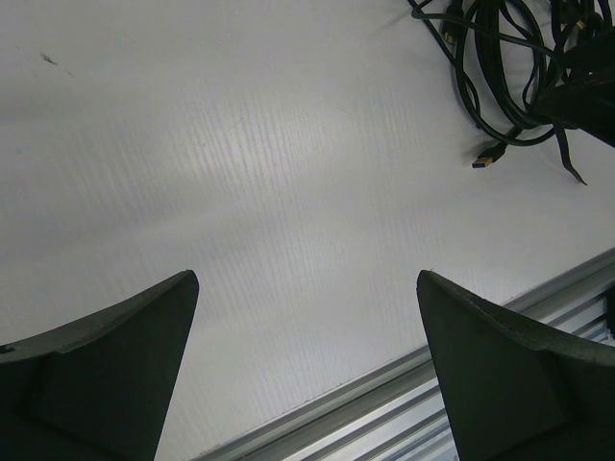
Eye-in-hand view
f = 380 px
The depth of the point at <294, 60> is 245mm.
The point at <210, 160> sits 236mm from the camera.
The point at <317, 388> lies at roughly 301mm from the camera.
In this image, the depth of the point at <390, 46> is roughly 269mm.
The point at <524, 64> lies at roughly 322mm from the camera.
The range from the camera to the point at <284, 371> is 286mm.
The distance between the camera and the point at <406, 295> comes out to 320mm.
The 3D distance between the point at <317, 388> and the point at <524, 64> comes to 325mm.
